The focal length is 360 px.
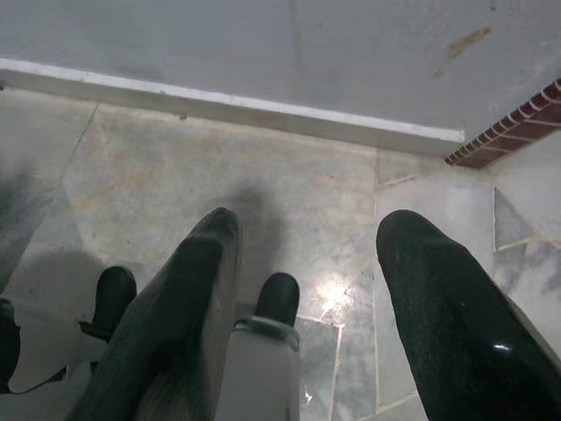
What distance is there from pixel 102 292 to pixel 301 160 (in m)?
0.426

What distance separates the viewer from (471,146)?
557mm

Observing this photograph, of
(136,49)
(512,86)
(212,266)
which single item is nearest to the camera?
(212,266)

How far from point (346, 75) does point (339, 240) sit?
0.297 meters

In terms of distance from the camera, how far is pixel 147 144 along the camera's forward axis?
675 millimetres

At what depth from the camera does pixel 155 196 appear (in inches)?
25.95

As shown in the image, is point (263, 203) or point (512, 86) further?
point (263, 203)

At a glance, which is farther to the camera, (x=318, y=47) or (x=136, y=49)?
(x=136, y=49)

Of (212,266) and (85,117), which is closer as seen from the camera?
(212,266)

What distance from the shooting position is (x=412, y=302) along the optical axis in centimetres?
7.9

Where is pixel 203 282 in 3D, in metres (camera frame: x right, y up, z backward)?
(-0.014, -0.014, -0.065)

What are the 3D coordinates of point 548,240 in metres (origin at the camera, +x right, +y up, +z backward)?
(0.473, -0.060, -0.630)

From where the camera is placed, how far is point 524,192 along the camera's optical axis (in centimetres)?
64.6

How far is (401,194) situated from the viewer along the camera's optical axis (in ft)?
2.153

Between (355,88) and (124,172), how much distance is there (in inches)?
17.60

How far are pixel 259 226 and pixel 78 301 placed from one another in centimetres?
34.8

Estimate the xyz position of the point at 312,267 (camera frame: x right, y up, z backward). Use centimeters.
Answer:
(5.4, -10.8, -63.8)

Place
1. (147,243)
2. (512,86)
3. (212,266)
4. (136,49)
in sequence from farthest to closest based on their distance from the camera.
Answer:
(147,243) → (136,49) → (512,86) → (212,266)

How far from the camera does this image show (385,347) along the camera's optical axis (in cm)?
60.4

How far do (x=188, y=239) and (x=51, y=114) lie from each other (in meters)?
0.770

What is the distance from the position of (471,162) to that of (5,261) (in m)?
0.854

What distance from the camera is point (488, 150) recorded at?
55.3cm

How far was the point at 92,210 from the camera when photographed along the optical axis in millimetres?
657
